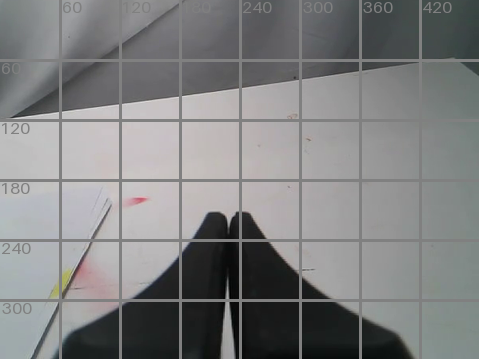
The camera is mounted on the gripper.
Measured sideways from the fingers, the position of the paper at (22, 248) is 20.6 centimetres to the left.
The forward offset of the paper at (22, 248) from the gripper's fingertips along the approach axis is 25.3 centimetres.
